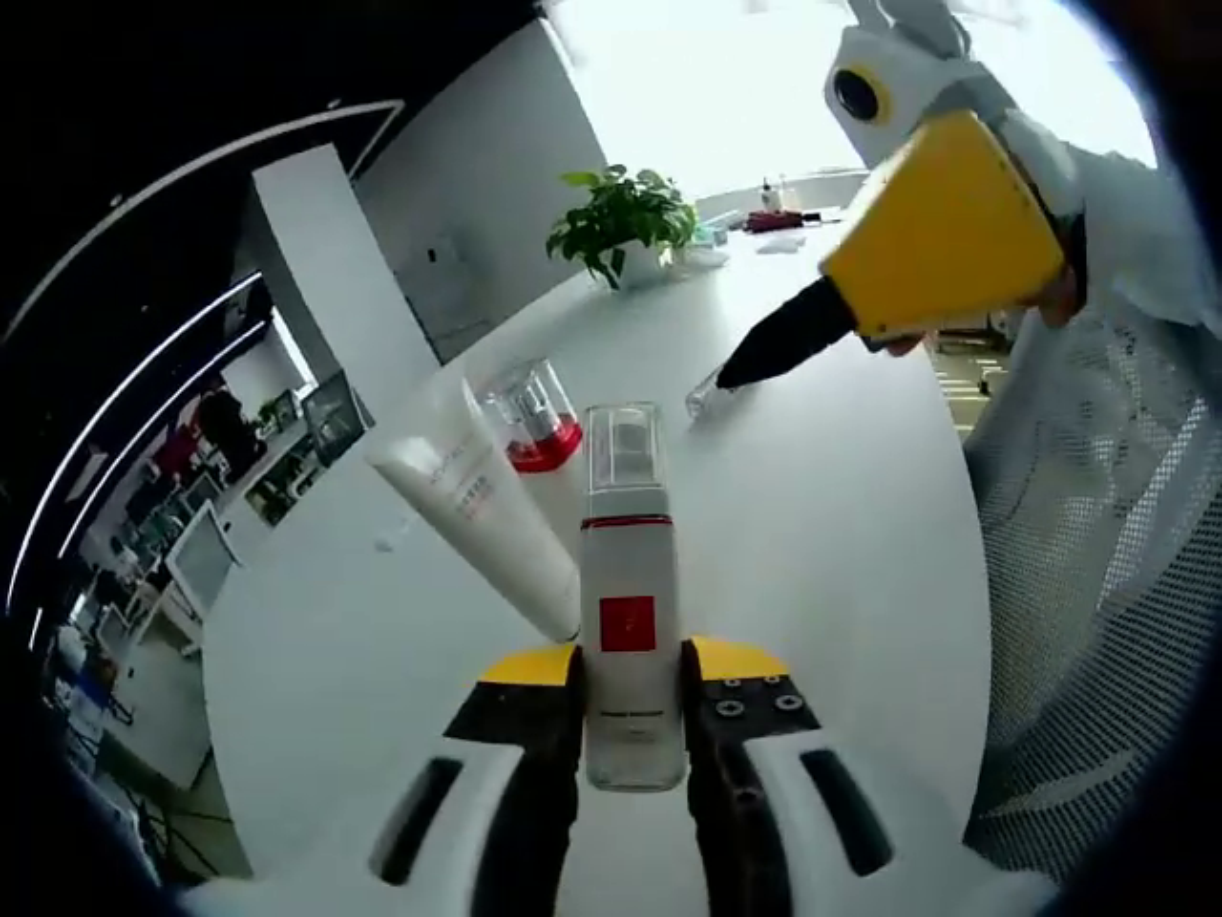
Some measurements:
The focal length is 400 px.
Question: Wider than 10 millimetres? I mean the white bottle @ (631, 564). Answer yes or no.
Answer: yes

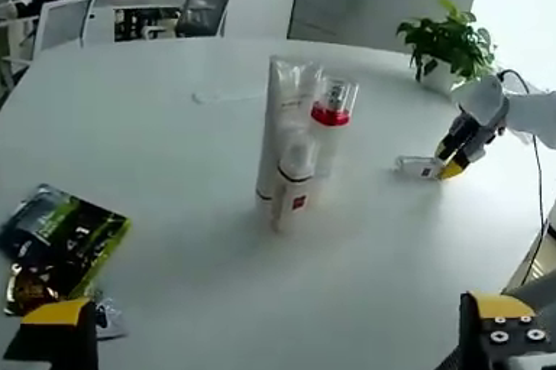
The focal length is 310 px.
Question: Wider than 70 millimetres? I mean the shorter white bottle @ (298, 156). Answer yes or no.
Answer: no

